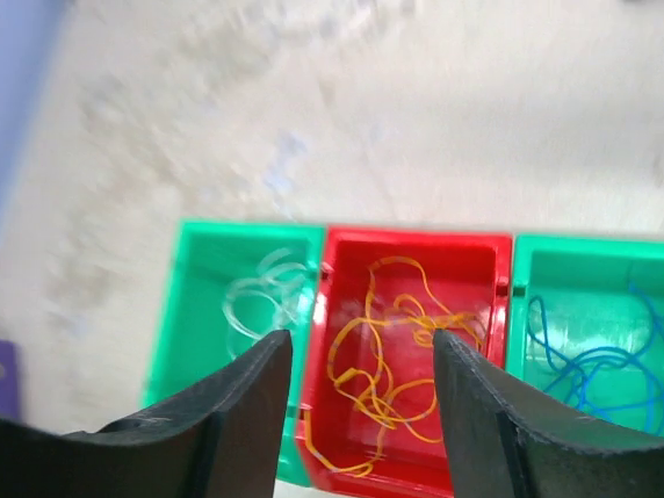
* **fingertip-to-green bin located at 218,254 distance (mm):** 249
